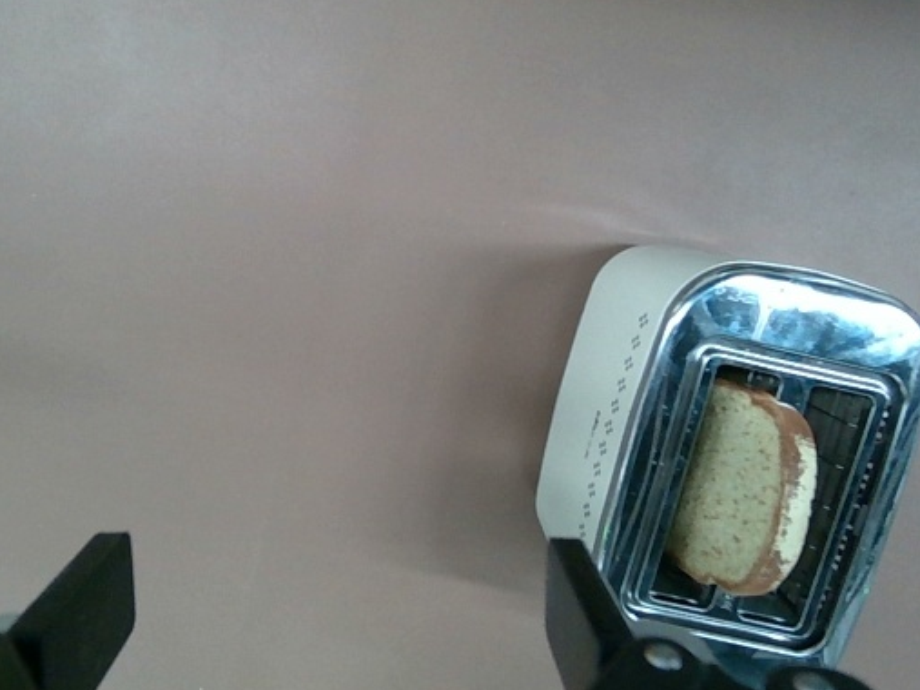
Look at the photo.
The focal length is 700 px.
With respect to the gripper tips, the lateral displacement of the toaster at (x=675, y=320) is 16.3 centimeters to the right.
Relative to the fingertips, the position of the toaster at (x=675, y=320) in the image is higher.
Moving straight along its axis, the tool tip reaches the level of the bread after 18.1 centimeters.
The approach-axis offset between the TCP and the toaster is 21.1 centimeters.
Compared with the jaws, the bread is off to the right.
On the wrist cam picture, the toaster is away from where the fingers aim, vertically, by 2.3 centimeters up.
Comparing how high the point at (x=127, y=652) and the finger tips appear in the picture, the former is lower.
